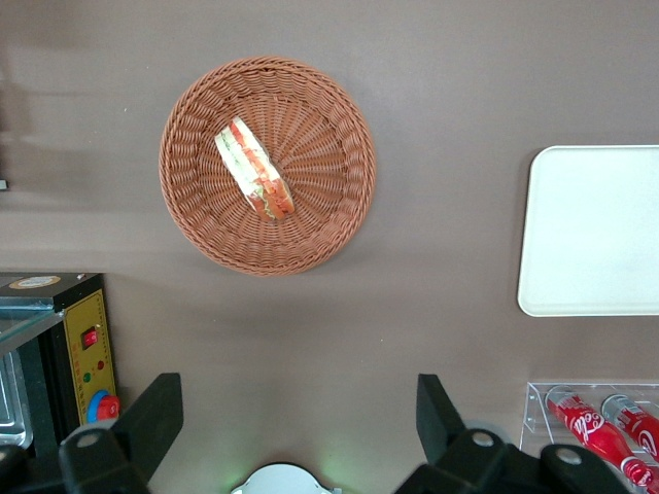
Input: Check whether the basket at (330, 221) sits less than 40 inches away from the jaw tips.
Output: Yes.
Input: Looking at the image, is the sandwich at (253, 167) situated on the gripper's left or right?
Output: left
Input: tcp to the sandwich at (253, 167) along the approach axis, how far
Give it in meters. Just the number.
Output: 0.344
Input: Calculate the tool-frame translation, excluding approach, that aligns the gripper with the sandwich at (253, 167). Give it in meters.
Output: left: 0.081, up: 0.101
